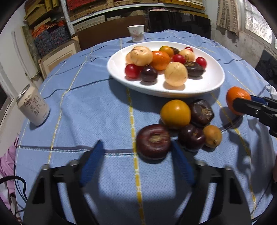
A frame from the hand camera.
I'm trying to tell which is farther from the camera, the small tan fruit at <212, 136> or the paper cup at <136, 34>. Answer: paper cup
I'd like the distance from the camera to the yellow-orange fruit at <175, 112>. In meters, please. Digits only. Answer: 0.113
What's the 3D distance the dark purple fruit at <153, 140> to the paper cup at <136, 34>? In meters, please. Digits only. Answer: 0.461
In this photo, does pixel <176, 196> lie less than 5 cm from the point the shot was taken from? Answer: nope
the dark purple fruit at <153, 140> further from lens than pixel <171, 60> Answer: nope
